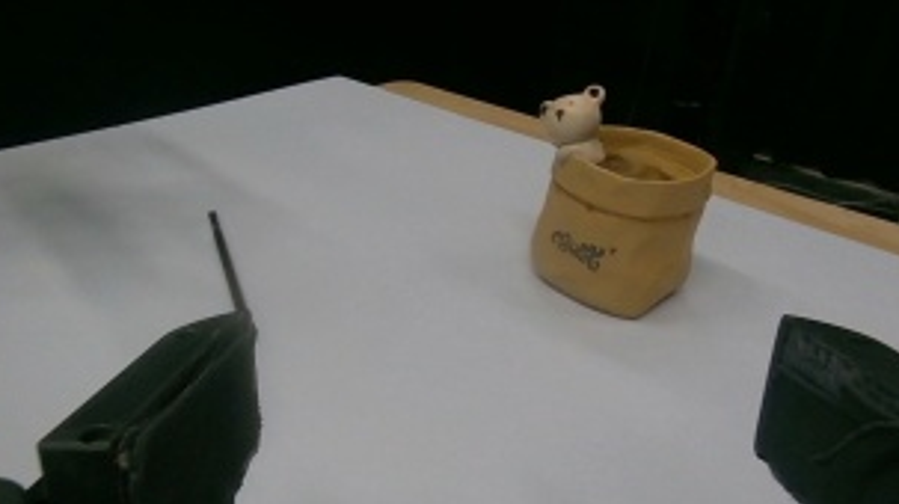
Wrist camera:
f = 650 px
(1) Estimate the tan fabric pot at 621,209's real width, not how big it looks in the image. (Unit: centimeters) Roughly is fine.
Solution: 8 centimeters
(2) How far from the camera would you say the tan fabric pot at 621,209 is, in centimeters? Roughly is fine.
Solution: 30 centimeters
